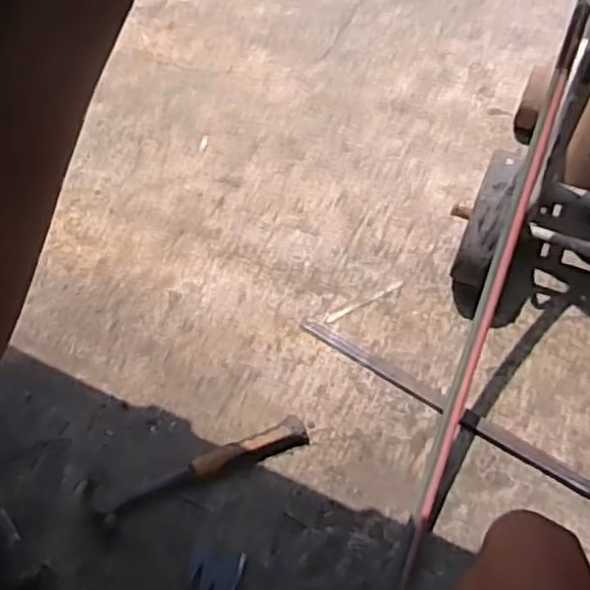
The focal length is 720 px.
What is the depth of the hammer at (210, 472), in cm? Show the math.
Edges: (93, 519), (306, 427)
True span parallel to the image plane ≈ 34.3 cm
Span in the image = sqrt((306 - 93)^2 + (519 - 427)^2) = 232 px
Distance = focal length * true span / span in the image = 720 * 34.3 / 232 = 106.4 cm
